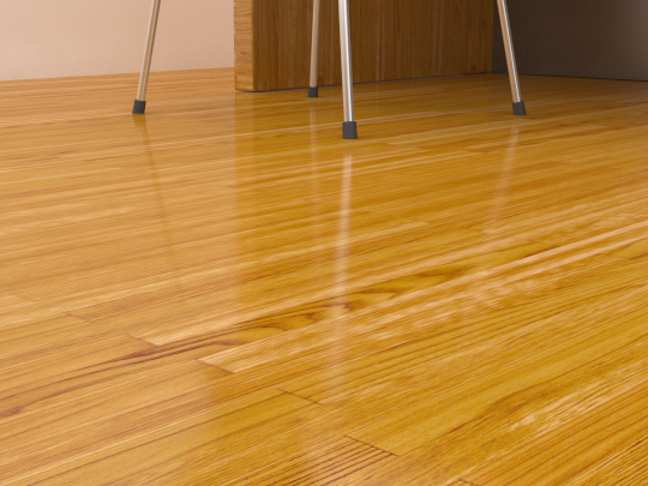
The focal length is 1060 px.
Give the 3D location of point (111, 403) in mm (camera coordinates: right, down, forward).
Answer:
(-86, 65, 429)

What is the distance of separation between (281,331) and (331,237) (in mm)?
214

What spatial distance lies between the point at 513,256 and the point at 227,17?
1977 millimetres

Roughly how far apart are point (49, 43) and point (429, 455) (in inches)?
78.0

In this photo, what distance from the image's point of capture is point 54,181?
0.95 meters

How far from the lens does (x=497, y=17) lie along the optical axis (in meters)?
2.34

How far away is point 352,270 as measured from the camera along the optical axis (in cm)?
64

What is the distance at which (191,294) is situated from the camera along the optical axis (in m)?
0.59

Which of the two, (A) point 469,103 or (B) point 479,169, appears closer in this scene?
(B) point 479,169

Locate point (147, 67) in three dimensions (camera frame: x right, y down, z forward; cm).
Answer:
(-25, -25, 150)

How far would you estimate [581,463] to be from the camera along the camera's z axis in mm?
377

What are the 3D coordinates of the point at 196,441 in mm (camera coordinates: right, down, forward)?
(-47, 73, 394)

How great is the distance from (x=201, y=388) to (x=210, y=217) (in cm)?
36

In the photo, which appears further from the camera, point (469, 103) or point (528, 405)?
point (469, 103)

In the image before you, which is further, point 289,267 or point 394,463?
point 289,267

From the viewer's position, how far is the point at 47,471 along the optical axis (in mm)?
368

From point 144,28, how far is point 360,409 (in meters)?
2.06

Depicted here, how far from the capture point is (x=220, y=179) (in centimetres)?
96

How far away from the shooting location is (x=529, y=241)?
72cm

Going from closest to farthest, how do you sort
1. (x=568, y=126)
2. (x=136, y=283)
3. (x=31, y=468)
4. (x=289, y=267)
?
(x=31, y=468)
(x=136, y=283)
(x=289, y=267)
(x=568, y=126)

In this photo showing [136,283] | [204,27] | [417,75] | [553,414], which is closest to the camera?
[553,414]

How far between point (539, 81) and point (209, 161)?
122 cm

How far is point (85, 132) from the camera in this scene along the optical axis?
4.27 feet
